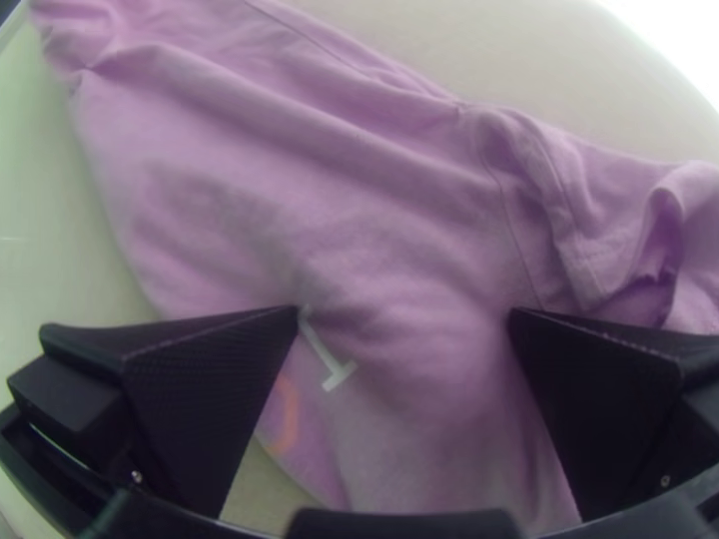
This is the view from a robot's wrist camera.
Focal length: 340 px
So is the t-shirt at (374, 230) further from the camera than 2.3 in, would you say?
yes
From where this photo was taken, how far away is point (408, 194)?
10.2 cm
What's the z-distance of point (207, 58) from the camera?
11.8 cm
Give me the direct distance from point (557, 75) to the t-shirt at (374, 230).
10.4 cm
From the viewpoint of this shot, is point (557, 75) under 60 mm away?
no
